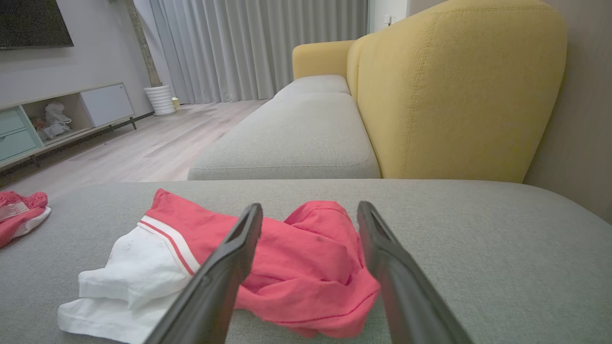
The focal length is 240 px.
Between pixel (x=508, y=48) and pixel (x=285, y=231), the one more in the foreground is pixel (x=285, y=231).
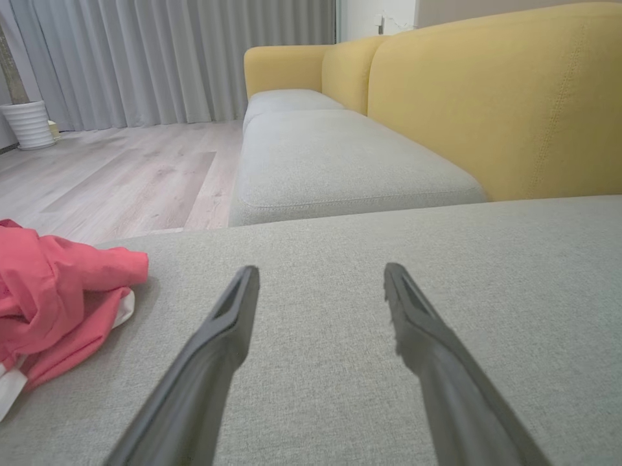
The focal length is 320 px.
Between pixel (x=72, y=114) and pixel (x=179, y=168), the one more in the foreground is pixel (x=179, y=168).
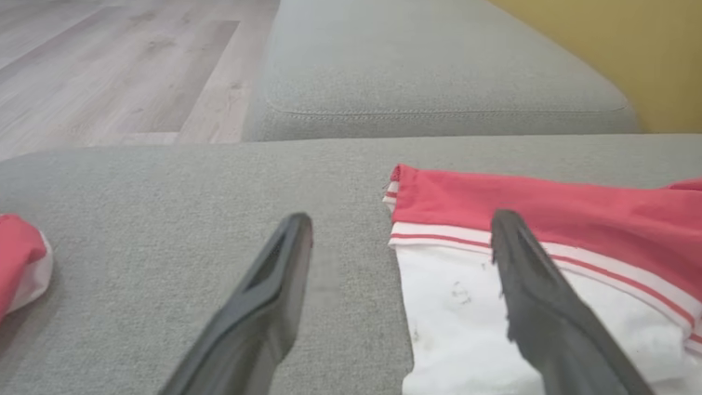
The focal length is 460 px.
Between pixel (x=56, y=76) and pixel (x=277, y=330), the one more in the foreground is pixel (x=277, y=330).
